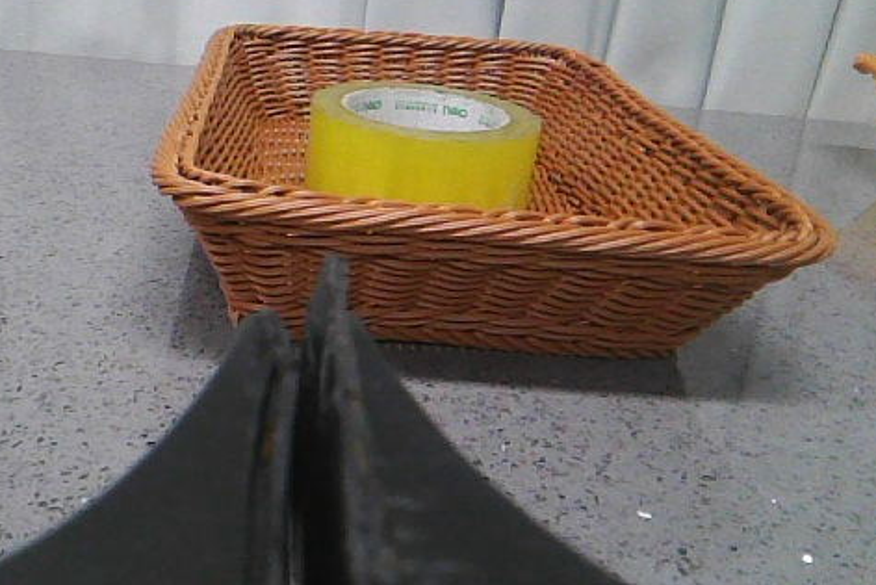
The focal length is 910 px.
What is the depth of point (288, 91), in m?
0.60
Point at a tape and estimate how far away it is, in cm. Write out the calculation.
Location: (398, 140)
Opposite edges: (311, 134), (534, 152)
Size in pixels = √((534 - 311)² + (152 - 134)²) = 224 px
Physical size ≈ 10.3 cm
Distance from the camera = focal length · physical size / size in pixels = 910 · 10.3 / 224 = 41.8 cm
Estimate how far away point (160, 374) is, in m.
0.32
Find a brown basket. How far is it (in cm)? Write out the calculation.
Location: (650, 233)
Opposite edges: (154, 165), (825, 222)
Size in pixels = √((825 - 154)² + (222 - 165)²) = 673 px
Physical size ≈ 23.8 cm
Distance from the camera = focal length · physical size / size in pixels = 910 · 23.8 / 673 = 32.2 cm
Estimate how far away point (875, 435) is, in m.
0.32
